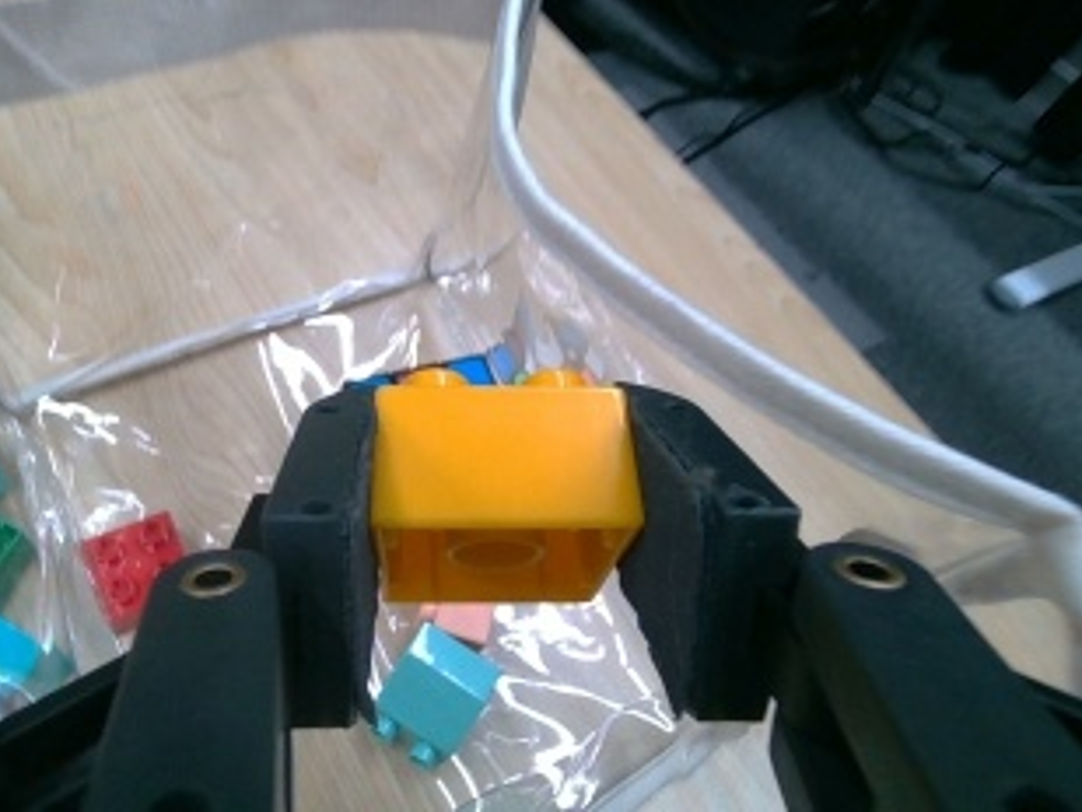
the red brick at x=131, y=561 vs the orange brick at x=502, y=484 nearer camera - The orange brick
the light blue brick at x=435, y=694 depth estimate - 10 inches
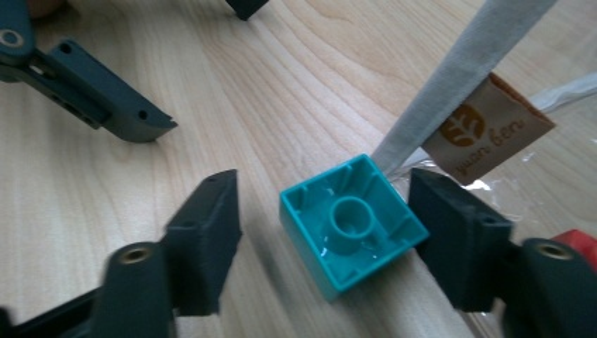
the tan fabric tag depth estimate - 3 inches
